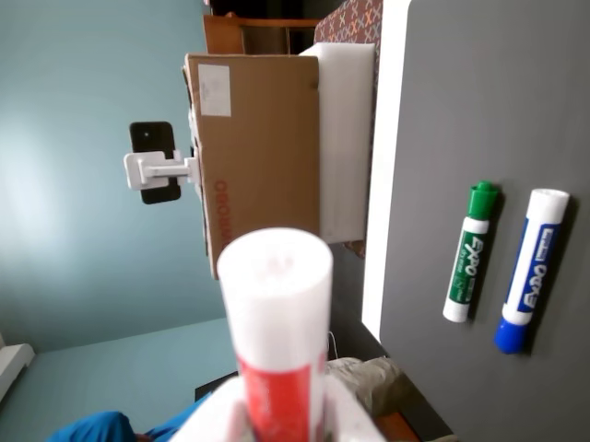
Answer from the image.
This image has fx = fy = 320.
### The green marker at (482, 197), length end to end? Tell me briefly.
119 mm.

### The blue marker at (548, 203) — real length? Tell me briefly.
I'd guess 116 mm.

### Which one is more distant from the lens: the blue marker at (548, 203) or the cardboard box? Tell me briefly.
Farther: the cardboard box

